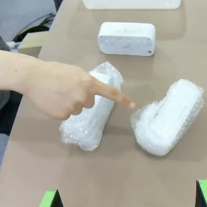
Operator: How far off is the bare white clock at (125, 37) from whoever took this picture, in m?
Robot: Approximately 0.547 m.
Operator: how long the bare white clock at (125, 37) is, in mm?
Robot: Best guess, 135 mm.
